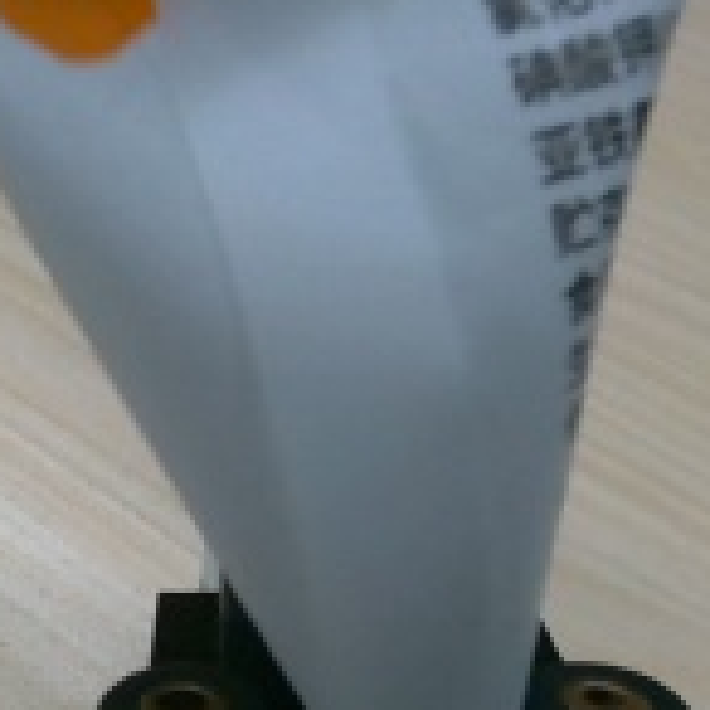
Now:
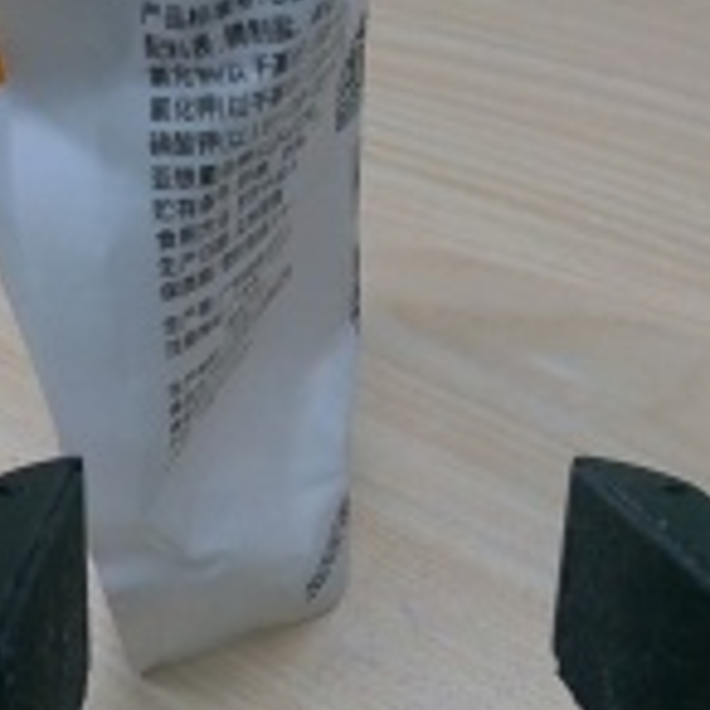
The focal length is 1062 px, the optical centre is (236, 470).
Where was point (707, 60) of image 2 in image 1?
out of view
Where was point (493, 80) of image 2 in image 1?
hidden
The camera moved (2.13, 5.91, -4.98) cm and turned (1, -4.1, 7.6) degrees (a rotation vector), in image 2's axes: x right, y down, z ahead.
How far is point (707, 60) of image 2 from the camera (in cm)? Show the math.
Same point in image 1: out of view, so can't triangulate
Estimated depth ≈ 30.3 cm
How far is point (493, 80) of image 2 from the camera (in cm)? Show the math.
Same point in image 1: hidden, so can't triangulate
Estimated depth ≈ 29.6 cm
